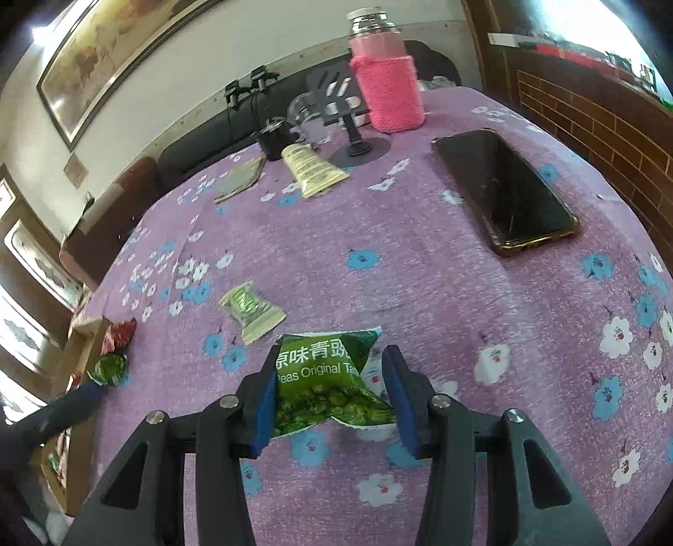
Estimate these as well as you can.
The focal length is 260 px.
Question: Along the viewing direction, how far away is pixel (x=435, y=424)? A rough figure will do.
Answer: 0.07 metres

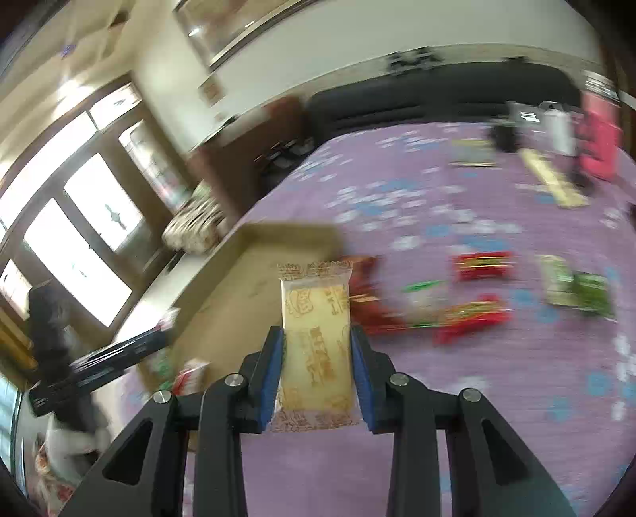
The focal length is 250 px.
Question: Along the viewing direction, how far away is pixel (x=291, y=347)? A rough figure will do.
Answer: 0.12 metres

